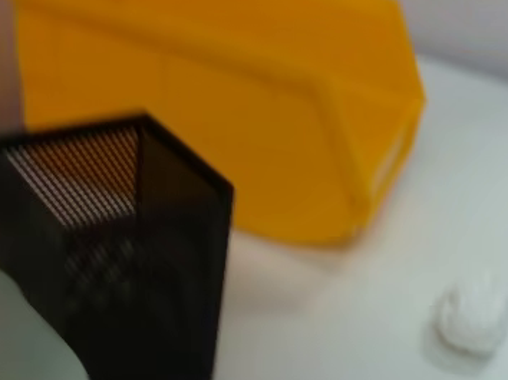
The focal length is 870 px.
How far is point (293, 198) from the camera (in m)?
0.491
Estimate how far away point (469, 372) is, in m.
0.461
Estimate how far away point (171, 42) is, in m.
0.450
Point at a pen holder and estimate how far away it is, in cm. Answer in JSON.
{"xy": [115, 263], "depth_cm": 32.8}
